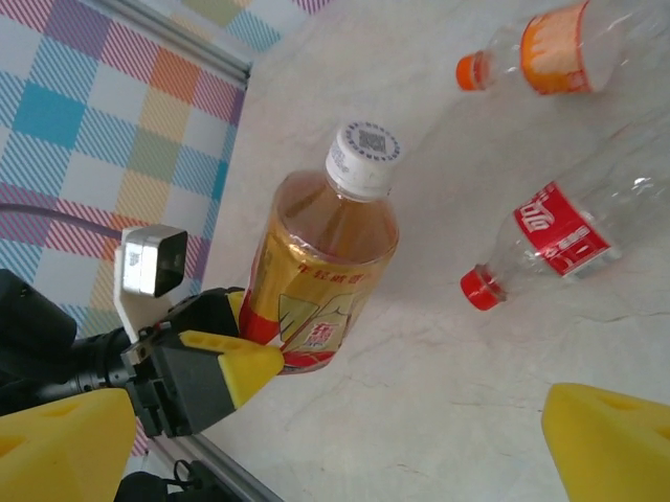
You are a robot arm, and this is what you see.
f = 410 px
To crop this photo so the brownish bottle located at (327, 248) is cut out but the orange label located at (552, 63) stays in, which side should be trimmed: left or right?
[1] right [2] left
2
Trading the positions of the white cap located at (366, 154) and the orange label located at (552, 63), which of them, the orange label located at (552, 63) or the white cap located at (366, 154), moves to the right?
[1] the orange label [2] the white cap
2
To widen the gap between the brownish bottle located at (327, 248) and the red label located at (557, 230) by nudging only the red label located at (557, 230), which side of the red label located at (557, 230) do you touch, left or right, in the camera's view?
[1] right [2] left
2
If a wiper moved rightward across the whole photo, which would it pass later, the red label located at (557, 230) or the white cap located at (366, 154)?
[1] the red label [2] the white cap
1
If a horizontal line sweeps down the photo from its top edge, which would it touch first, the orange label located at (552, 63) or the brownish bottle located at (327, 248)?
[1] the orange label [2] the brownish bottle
1
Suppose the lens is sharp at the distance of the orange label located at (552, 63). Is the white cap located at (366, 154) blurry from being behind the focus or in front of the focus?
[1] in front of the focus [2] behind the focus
1
